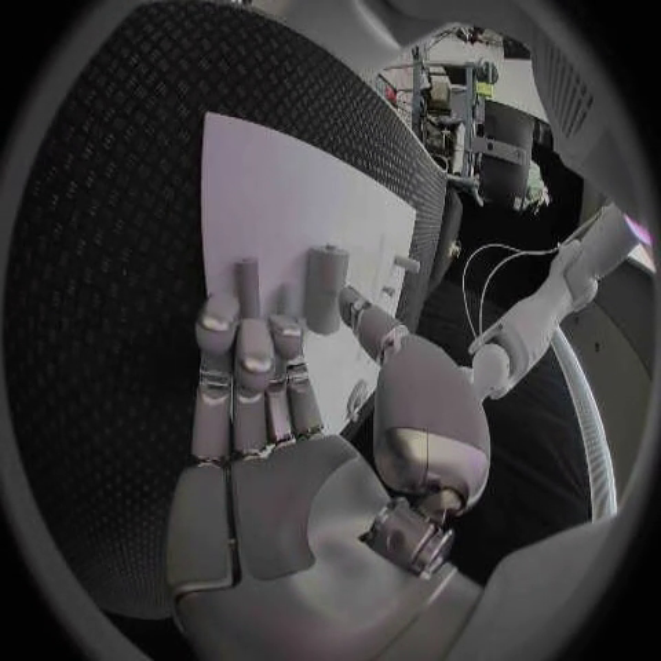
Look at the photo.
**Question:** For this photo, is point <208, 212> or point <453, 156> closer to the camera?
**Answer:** Point <208, 212>

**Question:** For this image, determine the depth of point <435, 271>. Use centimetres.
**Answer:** 126.4 centimetres

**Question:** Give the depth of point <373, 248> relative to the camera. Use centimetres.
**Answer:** 23.3 centimetres

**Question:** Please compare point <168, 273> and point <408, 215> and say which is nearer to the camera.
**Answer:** Point <168, 273>

